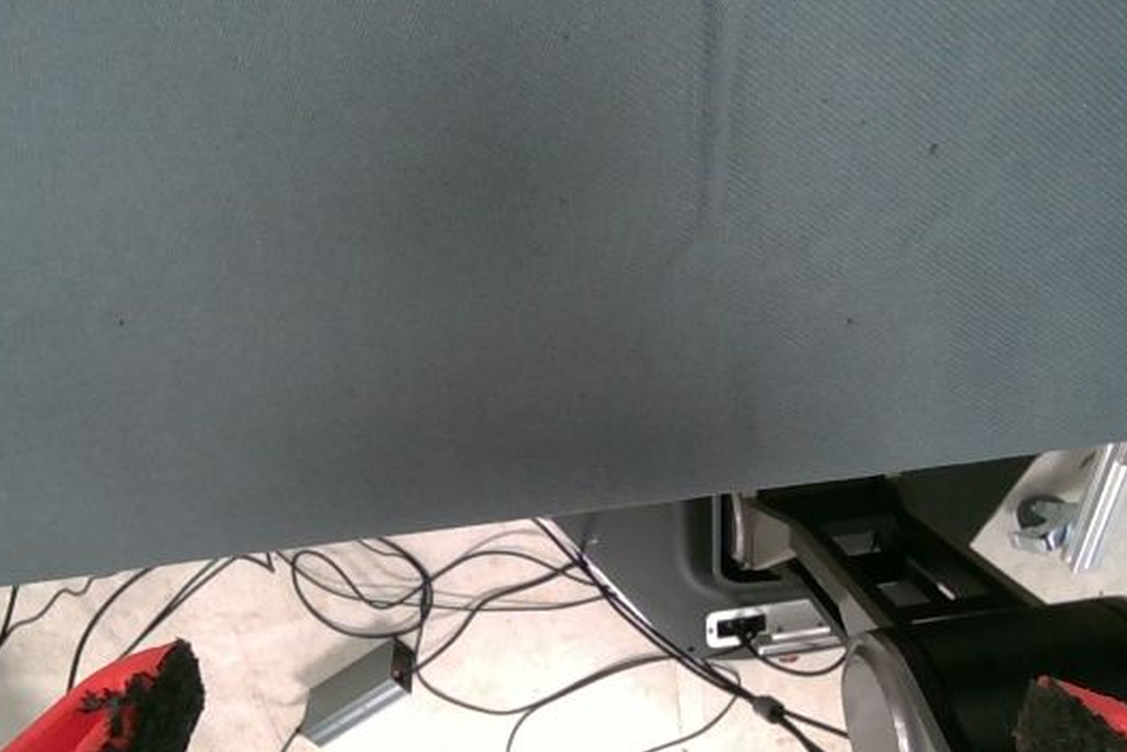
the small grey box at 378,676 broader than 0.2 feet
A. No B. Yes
B
